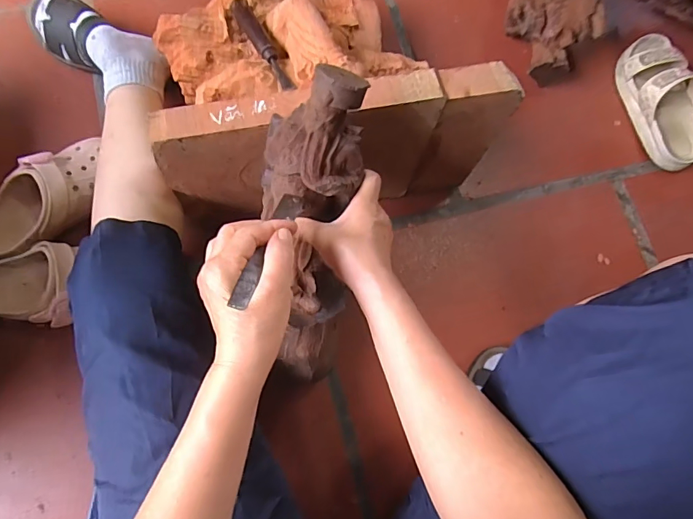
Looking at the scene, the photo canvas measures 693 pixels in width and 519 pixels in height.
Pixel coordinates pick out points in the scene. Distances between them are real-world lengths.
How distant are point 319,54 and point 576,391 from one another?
444 millimetres

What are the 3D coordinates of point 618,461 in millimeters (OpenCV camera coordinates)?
(156, 117, 268)

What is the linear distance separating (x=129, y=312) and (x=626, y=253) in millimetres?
710

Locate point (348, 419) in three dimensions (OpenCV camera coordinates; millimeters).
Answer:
(1, 218, 603)

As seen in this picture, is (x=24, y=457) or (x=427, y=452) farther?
(x=24, y=457)

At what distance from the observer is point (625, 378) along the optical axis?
268 millimetres

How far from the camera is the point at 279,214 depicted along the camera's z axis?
38.7 cm

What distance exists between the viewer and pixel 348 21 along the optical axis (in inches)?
25.36

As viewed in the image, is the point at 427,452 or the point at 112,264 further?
the point at 112,264

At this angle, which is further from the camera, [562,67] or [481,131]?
[562,67]

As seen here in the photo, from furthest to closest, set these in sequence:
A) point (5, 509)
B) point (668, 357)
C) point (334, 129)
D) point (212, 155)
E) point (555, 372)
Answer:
point (5, 509) > point (212, 155) > point (334, 129) > point (555, 372) > point (668, 357)

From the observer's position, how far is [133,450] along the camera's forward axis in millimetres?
379

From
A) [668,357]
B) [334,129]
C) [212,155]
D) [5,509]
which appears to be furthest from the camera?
[5,509]

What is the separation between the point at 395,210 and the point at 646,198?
0.495m

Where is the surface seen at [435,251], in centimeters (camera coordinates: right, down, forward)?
(13.4, -1.3, 68.7)

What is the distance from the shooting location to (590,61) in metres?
0.768

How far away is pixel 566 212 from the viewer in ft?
2.402

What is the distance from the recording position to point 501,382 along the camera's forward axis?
34.2 cm

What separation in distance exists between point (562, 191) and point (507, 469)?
0.574 m

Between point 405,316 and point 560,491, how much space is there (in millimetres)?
148

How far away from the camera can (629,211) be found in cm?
72.7

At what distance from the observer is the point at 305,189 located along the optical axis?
41.1cm

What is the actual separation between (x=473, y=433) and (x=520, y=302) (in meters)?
0.424
